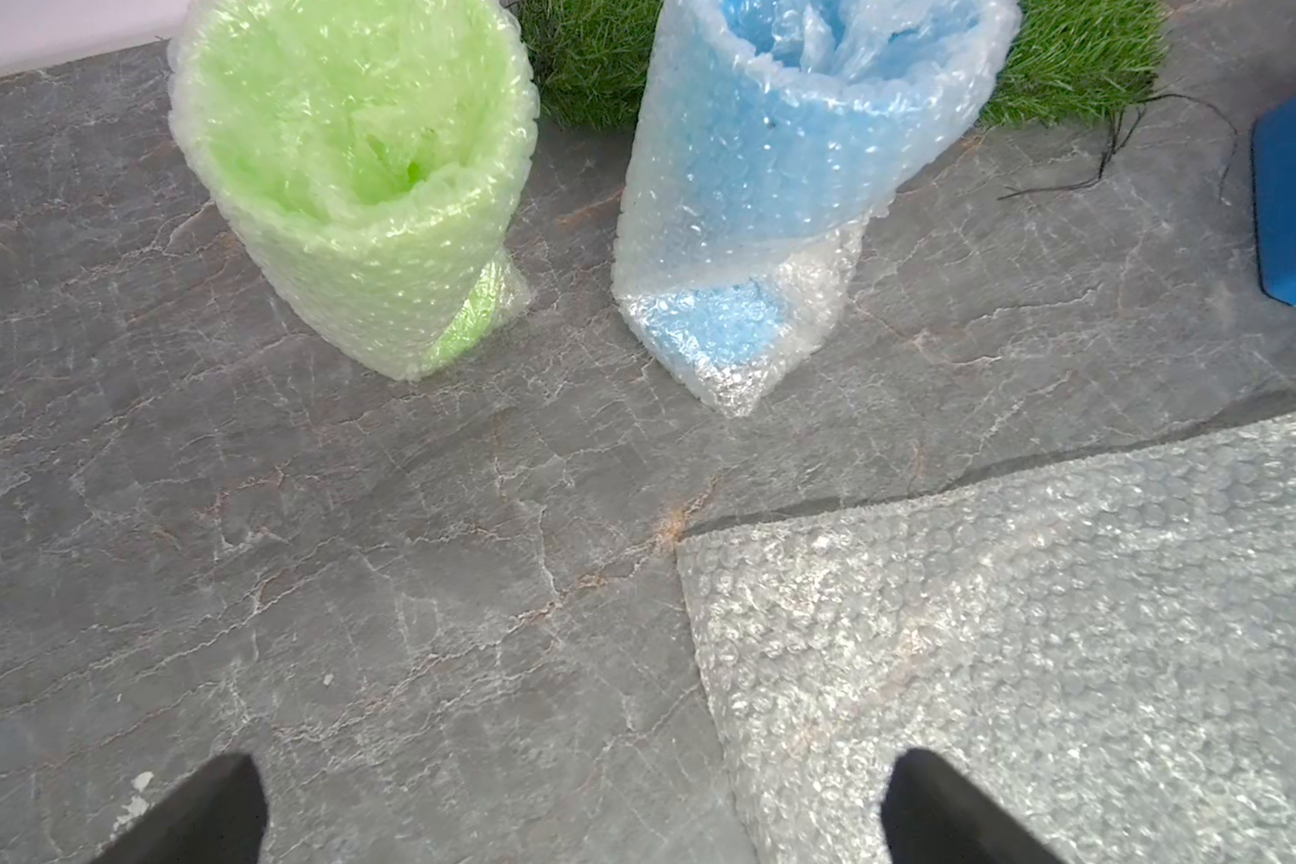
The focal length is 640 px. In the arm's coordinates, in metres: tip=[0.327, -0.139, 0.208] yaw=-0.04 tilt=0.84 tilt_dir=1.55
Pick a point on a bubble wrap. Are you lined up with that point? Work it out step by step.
Bubble wrap: pixel (837, 21)
Spot straight below the gripper: (568, 729)
Offset right in the image: about 0.083 m
Offset up in the image: about 0.189 m
Image right, in the arm's axes = (cos(yaw), sin(yaw)) = (cos(-0.04), sin(-0.04)) = (0.999, -0.040)
Image up, in the arm's axes = (-sin(yaw), cos(yaw)) = (0.040, 0.999)
Move = offset right * image right + offset up * image up = 0.083 * (0.999, -0.040) + 0.189 * (0.040, 0.999) = (0.090, 0.185) m
Goal = tip + move = (0.327, -0.139) + (0.090, 0.185) = (0.417, 0.046) m
Distance to move = sqrt(0.090^2 + 0.185^2) = 0.206 m
Lined up (within 0.02 m)? 0.206 >= 0.02, so no
